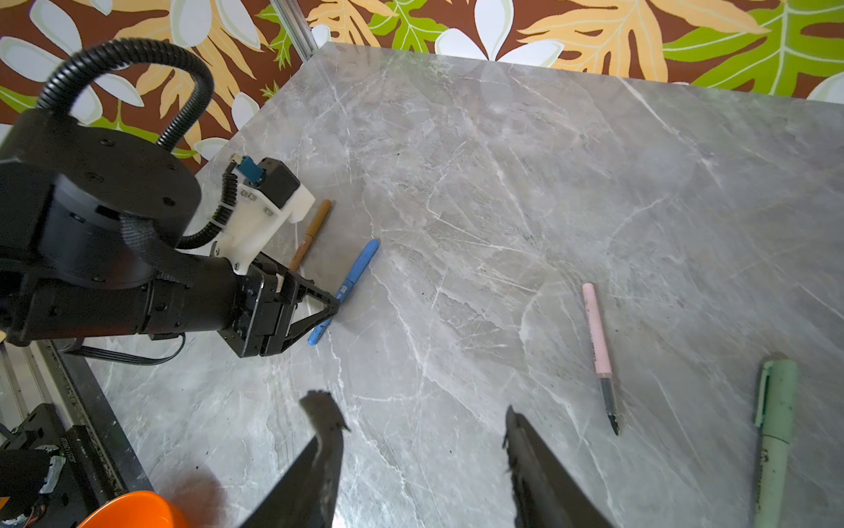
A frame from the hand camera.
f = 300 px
Operator: Scanning the photo from top to bottom, which of the pink pen at 598,336 or the pale green pen at 771,461 would you reach last?
Robot: the pale green pen
Operator: To centre the pink pen at 598,336 in a zoomed-in view, which direction should the view window pan, right or left?
Robot: right
Operator: Suppose a robot must pull the pale green pen at 771,461, not push it, so it ends up further off-centre in the image. Which side of the pale green pen at 771,461 should the gripper hold, left or right?
Robot: right
Operator: If the pink pen at 598,336 and the pale green pen at 771,461 swapped places, which way would the pale green pen at 771,461 have to move across the image, right or left?
Robot: left
Operator: Sliding a ruler held flat across the picture from its bottom edge upward, which of the pink pen at 598,336 or the pale green pen at 771,461 does the ruler reach first?
Robot: the pale green pen
